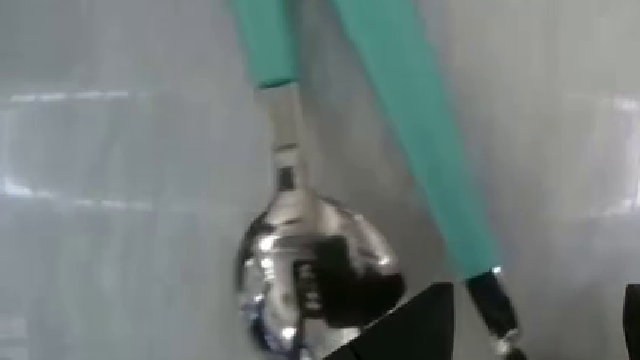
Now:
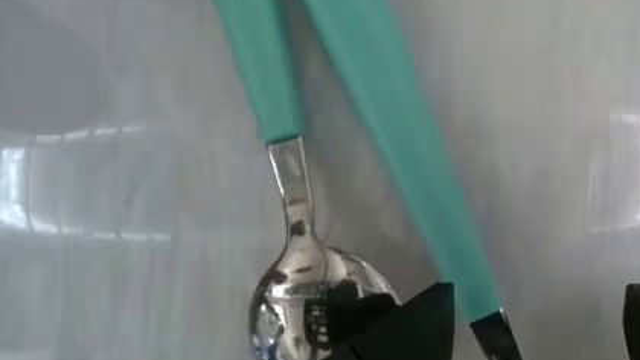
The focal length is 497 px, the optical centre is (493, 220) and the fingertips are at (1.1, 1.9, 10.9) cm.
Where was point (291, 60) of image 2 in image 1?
[288, 6]
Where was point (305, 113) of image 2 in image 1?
[301, 61]
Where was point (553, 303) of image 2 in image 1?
[549, 274]
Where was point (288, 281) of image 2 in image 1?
[277, 233]
